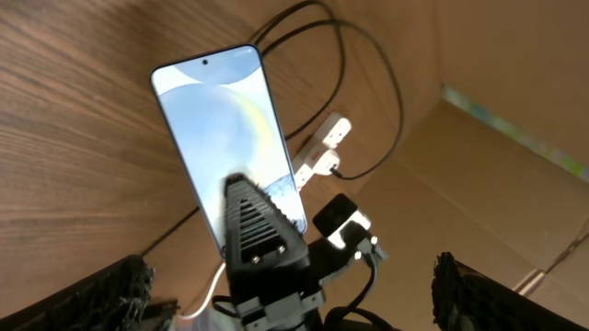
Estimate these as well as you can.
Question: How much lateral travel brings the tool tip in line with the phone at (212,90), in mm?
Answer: left 56 millimeters

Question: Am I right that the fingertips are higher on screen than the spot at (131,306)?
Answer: yes

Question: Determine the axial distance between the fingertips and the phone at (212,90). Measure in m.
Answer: 0.134 meters

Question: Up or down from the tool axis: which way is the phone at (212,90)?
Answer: up

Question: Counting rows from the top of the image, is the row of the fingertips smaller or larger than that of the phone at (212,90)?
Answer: larger

